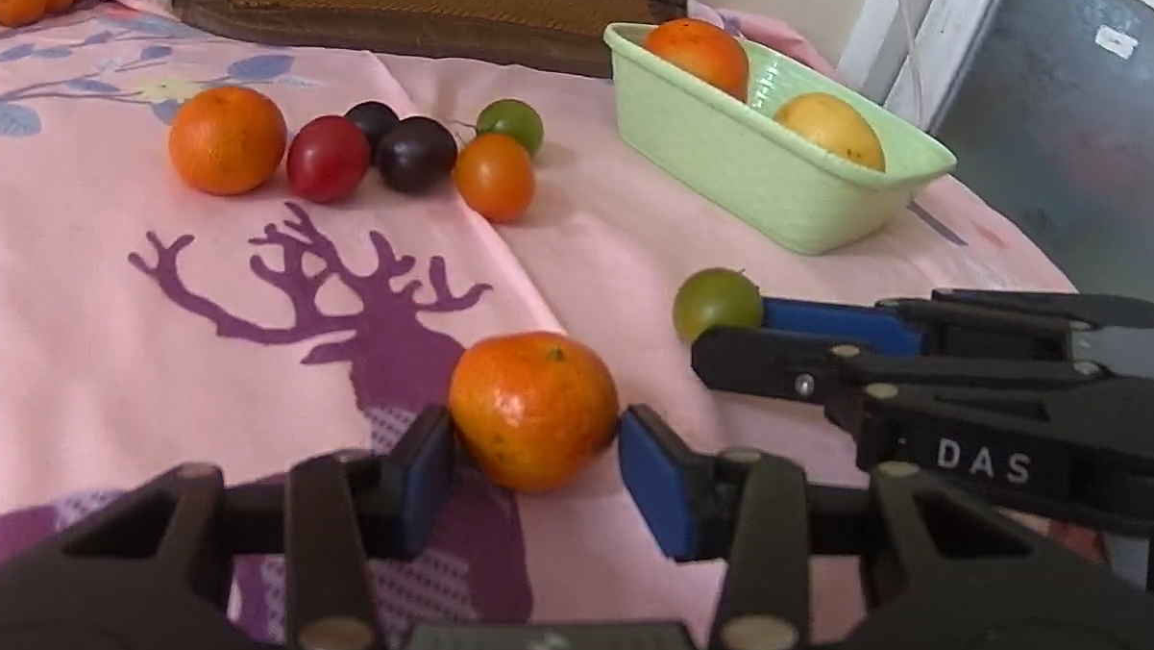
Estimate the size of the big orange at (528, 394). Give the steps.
Actual span: about 3.5 cm
Edges: (490, 338), (579, 471)
Apparent span = sqrt((579 - 490)^2 + (471 - 338)^2) = 160 px
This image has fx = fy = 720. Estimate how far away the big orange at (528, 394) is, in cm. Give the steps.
Distance = focal length * actual span / apparent span = 720 * 3.5 / 160 = 15.8 cm
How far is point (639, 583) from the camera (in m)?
0.152
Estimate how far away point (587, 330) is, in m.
0.223
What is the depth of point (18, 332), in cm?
15.0
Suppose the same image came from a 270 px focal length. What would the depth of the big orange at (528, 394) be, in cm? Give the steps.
Distance = focal length * actual span / apparent span = 270 * 3.5 / 160 = 5.9 cm
